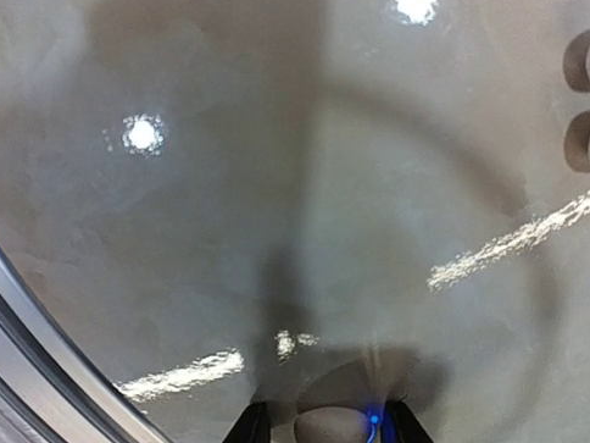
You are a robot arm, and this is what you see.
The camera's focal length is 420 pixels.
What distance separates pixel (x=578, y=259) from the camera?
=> about 7.5 cm
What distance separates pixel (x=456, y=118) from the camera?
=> about 6.4 cm
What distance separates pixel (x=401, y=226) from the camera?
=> about 7.3 cm
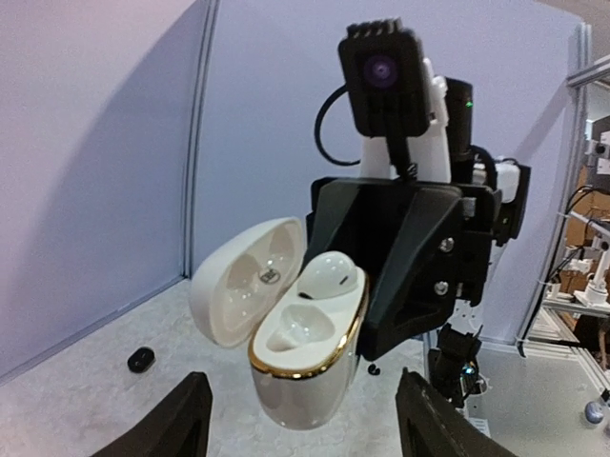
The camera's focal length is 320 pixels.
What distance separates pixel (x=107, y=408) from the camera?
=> about 40.9 cm
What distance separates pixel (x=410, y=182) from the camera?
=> about 15.1 cm
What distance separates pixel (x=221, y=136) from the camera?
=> about 88.2 cm
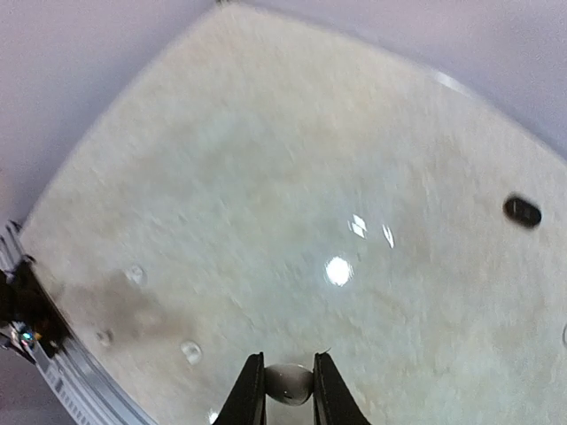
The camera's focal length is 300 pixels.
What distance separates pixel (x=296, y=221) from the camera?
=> about 39.2 cm
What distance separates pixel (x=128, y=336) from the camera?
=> about 36.6 cm
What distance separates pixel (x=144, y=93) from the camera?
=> about 51.3 cm
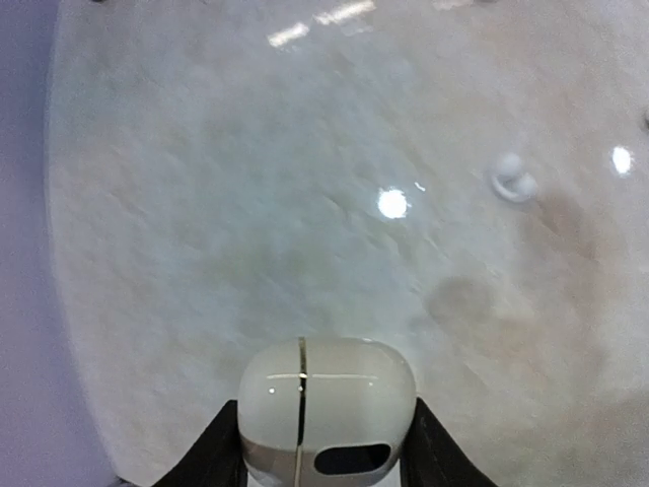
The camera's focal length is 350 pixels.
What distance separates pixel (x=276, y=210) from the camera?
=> about 24.4 cm
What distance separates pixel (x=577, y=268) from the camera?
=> about 16.7 cm
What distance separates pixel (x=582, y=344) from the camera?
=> about 16.6 cm
